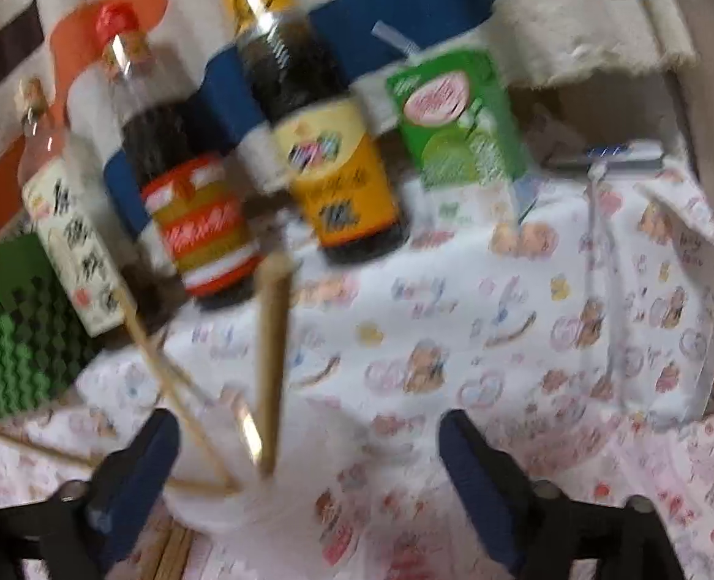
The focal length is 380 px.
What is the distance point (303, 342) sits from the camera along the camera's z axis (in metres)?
0.229

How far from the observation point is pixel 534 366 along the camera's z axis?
243 millimetres

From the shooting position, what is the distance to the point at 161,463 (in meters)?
0.086

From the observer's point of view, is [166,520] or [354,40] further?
[166,520]

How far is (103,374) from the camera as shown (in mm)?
232

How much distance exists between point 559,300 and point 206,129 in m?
0.271

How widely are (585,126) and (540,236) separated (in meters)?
0.178

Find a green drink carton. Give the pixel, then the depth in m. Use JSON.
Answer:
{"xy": [460, 125], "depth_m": 0.202}

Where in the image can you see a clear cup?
(245, 505)

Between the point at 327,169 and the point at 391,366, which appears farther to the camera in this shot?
the point at 391,366

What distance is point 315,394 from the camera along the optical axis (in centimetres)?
24.3

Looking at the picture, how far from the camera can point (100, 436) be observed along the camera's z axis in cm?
25.2

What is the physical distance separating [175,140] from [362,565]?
11.75 inches

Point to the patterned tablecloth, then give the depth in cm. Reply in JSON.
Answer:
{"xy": [527, 339], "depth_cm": 23.5}

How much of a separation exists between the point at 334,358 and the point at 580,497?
184 millimetres

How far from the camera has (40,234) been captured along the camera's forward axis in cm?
21.8

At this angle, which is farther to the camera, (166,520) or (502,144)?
(166,520)

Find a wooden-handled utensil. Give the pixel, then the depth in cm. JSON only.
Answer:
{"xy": [274, 352], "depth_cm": 9.0}

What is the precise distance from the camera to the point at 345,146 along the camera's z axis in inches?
8.07

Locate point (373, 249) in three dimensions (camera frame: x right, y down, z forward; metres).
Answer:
(0.011, -0.025, 0.230)

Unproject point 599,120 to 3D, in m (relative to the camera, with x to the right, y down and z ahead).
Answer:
(0.234, -0.161, 0.275)
